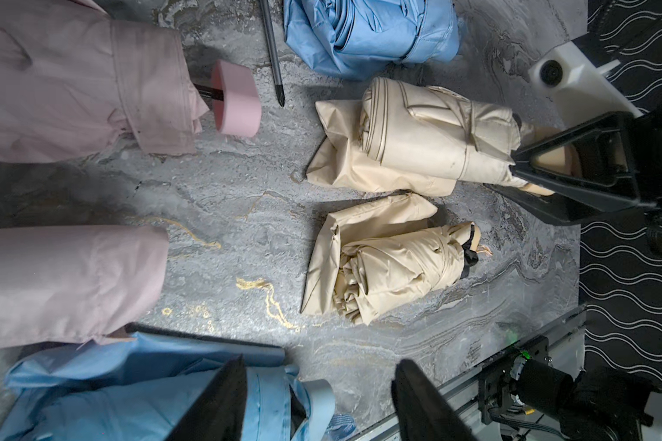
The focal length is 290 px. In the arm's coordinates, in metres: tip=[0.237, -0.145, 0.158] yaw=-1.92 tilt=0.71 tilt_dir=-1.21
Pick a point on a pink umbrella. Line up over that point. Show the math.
Pink umbrella: pixel (44, 87)
Going straight down, the gripper lands at: (214, 280)
Gap right in the picture ≈ -0.081 m
Gap up in the picture ≈ 0.100 m
Picture right, in the arm's axes = (cos(yaw), sin(yaw)) = (cos(-1.92), sin(-1.92)) = (-0.342, -0.940)
Picture up, in the arm's axes = (-sin(yaw), cos(yaw)) = (0.940, -0.342)
Move = gap right × picture right + gap up × picture up = -0.081 × (-0.342, -0.940) + 0.100 × (0.940, -0.342) = (0.122, 0.042) m
New position = tip + move = (0.237, -0.145) + (0.122, 0.042) = (0.359, -0.103) m
Length of the move = √(0.122² + 0.042²) = 0.129 m
Lined up before the move (within 0.02 m)? 0.129 ≥ 0.02, so no
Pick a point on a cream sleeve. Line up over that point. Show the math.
Cream sleeve: pixel (334, 164)
Going straight down, the gripper lands at: (214, 280)
Gap right in the picture ≈ 0.094 m
Gap up in the picture ≈ 0.085 m
Picture right, in the arm's axes = (cos(yaw), sin(yaw)) = (cos(-1.92), sin(-1.92)) = (-0.342, -0.940)
Picture up, in the arm's axes = (-sin(yaw), cos(yaw)) = (0.940, -0.342)
Move = gap right × picture right + gap up × picture up = 0.094 × (-0.342, -0.940) + 0.085 × (0.940, -0.342) = (0.048, -0.117) m
New position = tip + move = (0.237, -0.145) + (0.048, -0.117) = (0.285, -0.262) m
Length of the move = √(0.048² + (-0.117)²) = 0.126 m
Lined up before the move (within 0.02 m)? 0.126 ≥ 0.02, so no
